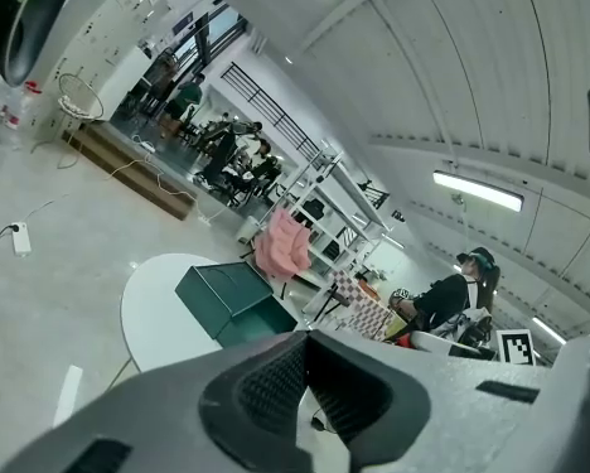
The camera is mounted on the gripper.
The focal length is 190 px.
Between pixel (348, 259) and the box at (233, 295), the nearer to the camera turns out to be the box at (233, 295).
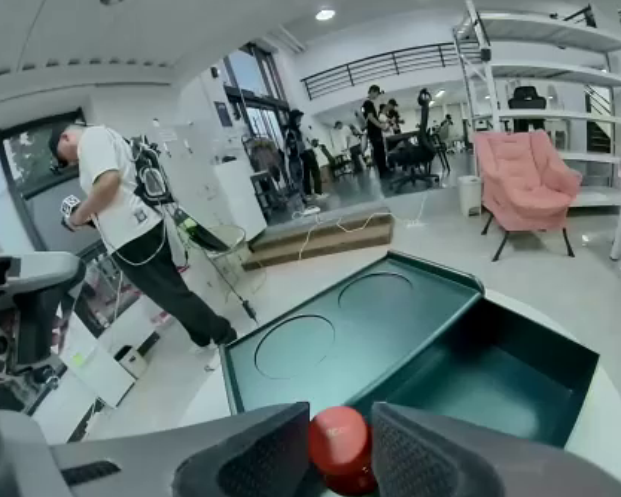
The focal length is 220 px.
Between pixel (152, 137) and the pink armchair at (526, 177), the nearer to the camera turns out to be the pink armchair at (526, 177).
